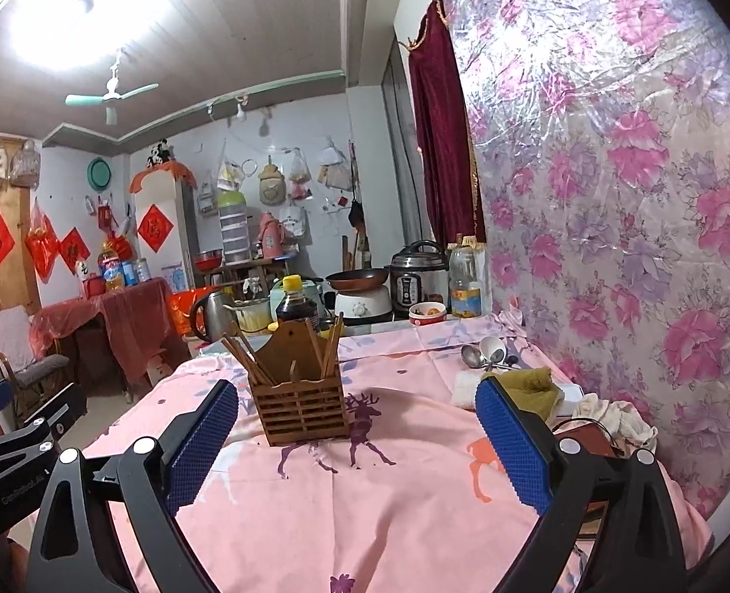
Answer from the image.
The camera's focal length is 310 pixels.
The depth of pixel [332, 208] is 8.6 ft.
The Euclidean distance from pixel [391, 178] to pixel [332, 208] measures 2.0 ft.
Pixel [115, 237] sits 7.6 ft from the camera.
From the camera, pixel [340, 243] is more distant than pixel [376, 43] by 3.8 ft.
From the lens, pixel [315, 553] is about 0.8 ft away.
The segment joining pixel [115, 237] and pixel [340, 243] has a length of 7.8 ft.
